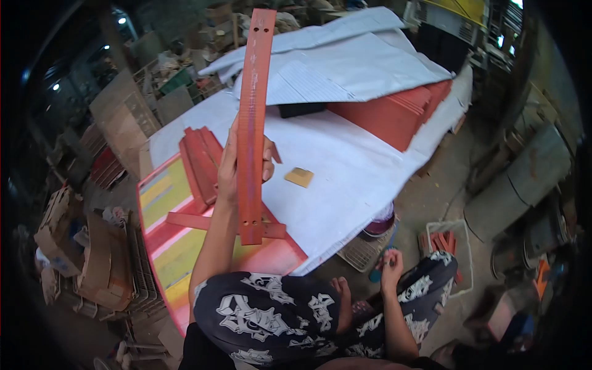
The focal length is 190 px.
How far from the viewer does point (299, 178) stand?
51.9 cm

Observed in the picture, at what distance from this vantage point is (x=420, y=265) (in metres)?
0.506

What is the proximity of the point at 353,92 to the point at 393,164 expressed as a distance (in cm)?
24.2

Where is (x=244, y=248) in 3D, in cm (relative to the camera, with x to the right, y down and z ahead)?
(-12.9, 15.9, 41.5)

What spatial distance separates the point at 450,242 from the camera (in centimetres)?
86.0

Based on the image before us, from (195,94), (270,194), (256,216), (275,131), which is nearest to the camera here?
(256,216)

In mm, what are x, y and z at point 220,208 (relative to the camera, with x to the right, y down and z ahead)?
(-126, 43, 282)

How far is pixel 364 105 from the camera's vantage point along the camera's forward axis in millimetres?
528

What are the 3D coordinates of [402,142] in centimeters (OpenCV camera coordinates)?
(31.4, -11.7, 50.9)

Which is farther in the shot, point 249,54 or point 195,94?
point 195,94

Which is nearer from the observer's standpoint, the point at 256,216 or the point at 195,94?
the point at 256,216

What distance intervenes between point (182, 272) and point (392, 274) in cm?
55.9

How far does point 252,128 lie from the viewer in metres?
0.243

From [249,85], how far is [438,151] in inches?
68.21

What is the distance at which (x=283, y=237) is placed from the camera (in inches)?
16.59

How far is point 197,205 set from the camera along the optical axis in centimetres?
47.5

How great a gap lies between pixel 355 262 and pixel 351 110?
27.75 inches

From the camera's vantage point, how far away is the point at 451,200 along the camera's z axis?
1.114 metres

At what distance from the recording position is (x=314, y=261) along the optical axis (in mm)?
399

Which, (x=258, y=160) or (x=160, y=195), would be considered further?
(x=160, y=195)

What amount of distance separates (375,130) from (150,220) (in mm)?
793

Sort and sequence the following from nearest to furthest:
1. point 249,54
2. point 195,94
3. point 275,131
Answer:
point 249,54 < point 275,131 < point 195,94

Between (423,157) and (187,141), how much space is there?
2.733 feet
